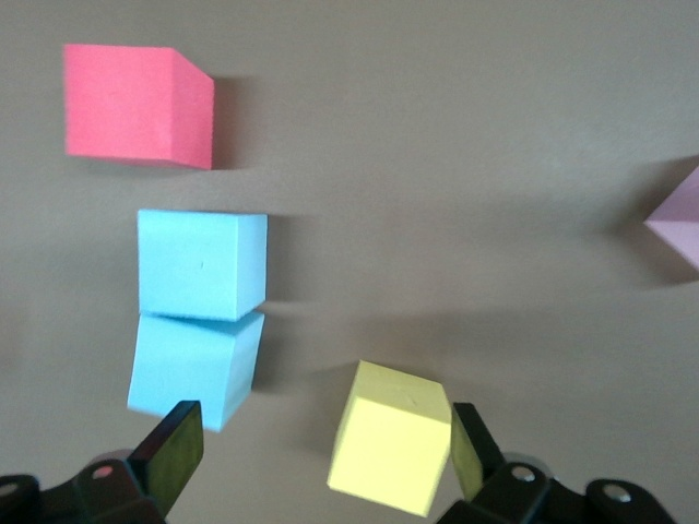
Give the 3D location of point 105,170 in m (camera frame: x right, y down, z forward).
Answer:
(-0.176, -0.068, 0.299)

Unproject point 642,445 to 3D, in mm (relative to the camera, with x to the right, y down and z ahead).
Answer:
(208, 129, 302)

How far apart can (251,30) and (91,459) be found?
0.34m

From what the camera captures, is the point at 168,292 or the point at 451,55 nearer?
the point at 168,292

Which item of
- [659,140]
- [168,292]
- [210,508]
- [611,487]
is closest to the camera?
[611,487]

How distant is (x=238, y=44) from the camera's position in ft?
0.92

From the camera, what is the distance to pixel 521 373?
0.985 ft

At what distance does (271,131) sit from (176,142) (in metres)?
0.07

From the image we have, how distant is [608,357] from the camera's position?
0.29 m

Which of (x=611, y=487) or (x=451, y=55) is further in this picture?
(x=451, y=55)

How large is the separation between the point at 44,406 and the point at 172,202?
0.636 feet

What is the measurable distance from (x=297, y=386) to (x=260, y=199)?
0.14m

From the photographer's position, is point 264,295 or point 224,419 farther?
point 264,295

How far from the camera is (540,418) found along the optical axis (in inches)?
11.96

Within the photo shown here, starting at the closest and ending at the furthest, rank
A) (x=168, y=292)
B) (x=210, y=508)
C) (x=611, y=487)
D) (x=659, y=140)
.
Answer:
(x=611, y=487), (x=168, y=292), (x=659, y=140), (x=210, y=508)

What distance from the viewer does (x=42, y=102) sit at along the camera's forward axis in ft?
0.97

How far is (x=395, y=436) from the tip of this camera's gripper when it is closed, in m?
0.10

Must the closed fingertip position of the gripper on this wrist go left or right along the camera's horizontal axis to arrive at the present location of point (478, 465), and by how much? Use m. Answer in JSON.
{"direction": "right", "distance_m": 0.045}

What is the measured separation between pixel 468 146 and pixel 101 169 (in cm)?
25.7

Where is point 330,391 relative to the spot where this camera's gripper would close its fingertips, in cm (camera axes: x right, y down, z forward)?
(-0.6, 3.0, 14.7)

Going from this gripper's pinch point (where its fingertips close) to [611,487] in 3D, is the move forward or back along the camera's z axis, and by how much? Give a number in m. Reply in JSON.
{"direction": "back", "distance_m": 0.067}

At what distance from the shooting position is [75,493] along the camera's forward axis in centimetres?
9.7

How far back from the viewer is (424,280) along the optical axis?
0.968 feet

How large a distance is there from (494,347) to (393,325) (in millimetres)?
73

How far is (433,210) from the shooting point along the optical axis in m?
0.29

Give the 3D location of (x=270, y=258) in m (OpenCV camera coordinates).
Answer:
(-0.058, -0.006, 0.299)

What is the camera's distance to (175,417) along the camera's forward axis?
0.14m
